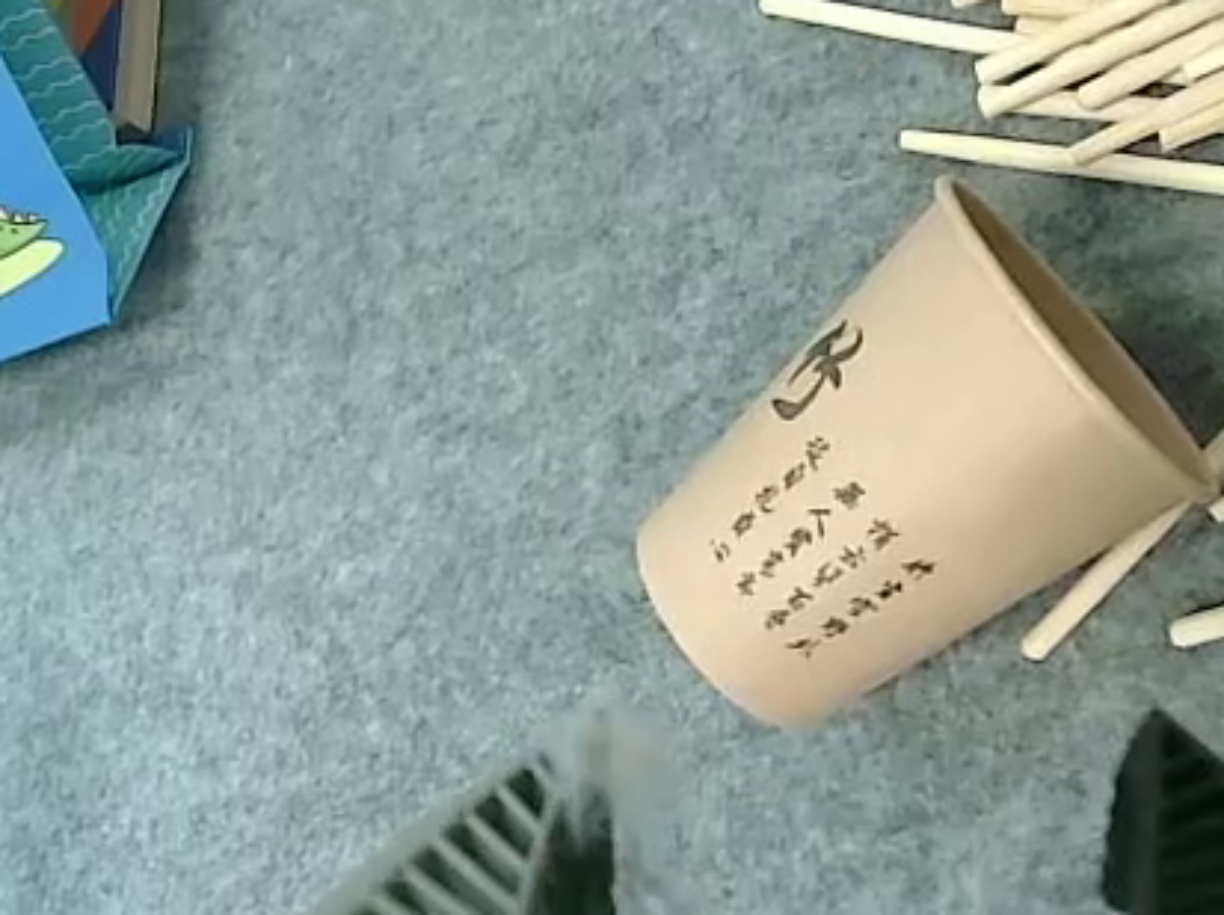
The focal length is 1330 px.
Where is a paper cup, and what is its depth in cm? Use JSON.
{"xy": [964, 436], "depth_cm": 21.2}
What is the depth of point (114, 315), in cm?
41.2
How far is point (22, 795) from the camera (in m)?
0.408
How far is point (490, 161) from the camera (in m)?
0.378
